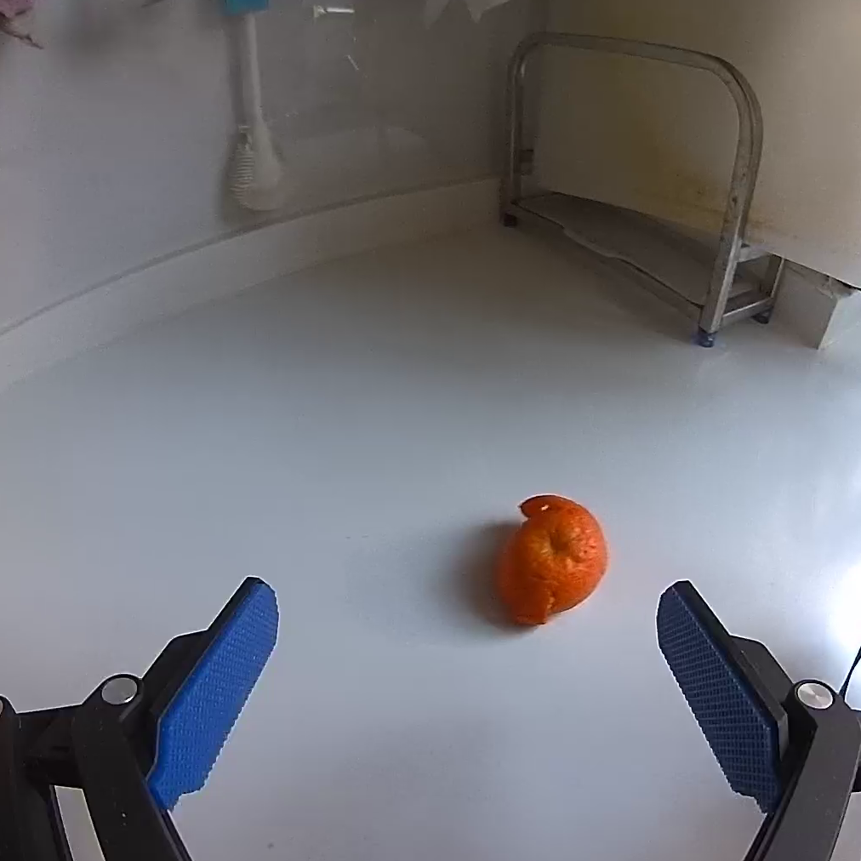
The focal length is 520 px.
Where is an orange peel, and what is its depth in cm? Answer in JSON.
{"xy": [551, 558], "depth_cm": 16.1}
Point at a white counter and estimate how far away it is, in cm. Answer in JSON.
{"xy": [384, 418], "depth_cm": 24.2}
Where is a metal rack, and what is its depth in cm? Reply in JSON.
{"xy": [748, 171], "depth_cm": 21.2}
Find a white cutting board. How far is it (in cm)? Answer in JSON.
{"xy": [739, 42], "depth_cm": 18.7}
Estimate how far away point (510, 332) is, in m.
0.295
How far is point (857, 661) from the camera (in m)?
0.143
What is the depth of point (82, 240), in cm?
26.0
